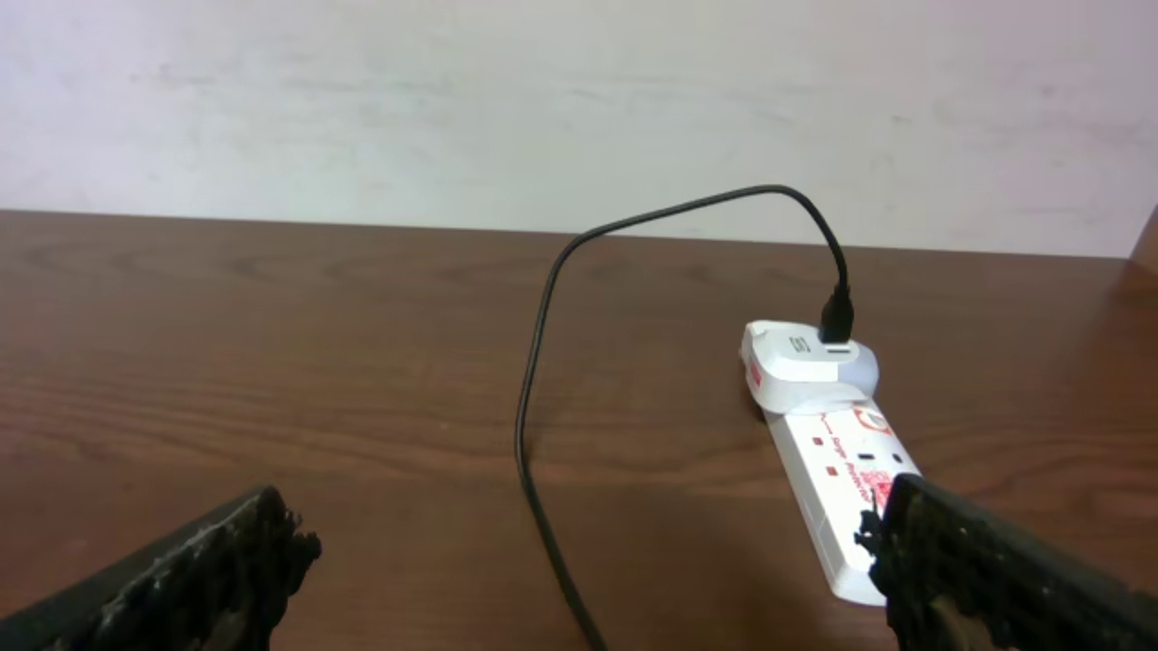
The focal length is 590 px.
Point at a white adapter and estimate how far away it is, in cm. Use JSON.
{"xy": [809, 377], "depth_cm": 32.8}
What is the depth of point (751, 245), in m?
0.599
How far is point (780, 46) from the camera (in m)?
0.531
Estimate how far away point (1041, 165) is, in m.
0.580
